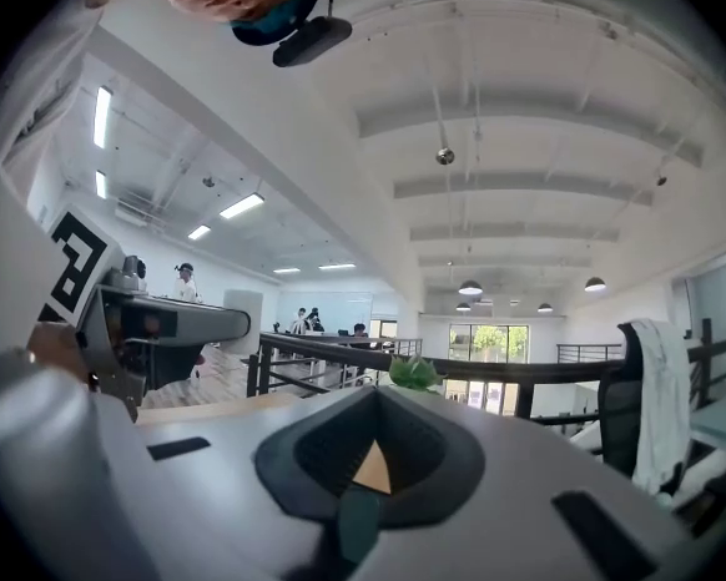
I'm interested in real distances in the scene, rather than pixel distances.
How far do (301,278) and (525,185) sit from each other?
6074mm

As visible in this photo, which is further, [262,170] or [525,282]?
[525,282]

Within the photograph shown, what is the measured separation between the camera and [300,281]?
593.2 cm

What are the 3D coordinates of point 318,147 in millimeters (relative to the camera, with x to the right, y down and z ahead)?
(-439, -1374, 1562)

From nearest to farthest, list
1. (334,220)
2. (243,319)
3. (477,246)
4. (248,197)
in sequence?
(243,319)
(334,220)
(248,197)
(477,246)

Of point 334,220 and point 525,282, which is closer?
point 334,220

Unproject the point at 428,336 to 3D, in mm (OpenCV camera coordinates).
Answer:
(2030, 1415, 5548)

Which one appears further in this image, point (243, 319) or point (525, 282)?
point (525, 282)

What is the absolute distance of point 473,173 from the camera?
2.51 metres

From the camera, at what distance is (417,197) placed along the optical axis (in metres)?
3.28

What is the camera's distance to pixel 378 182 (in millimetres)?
2907

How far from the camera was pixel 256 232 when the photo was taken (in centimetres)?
497.7

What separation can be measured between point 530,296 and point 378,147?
593.7 centimetres

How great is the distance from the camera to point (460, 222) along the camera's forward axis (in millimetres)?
3810

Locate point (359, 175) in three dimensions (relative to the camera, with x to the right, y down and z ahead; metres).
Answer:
(-0.055, -1.556, 2.329)

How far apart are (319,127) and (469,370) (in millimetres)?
2296

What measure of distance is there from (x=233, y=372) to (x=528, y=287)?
7.90 metres

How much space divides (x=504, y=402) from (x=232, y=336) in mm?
6155

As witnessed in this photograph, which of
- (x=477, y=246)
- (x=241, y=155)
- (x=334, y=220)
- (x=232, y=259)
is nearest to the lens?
(x=241, y=155)

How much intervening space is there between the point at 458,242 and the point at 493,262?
125.9cm

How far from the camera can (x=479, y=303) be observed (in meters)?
5.22

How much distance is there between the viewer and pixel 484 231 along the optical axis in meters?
3.71

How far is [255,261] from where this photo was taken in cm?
555.3
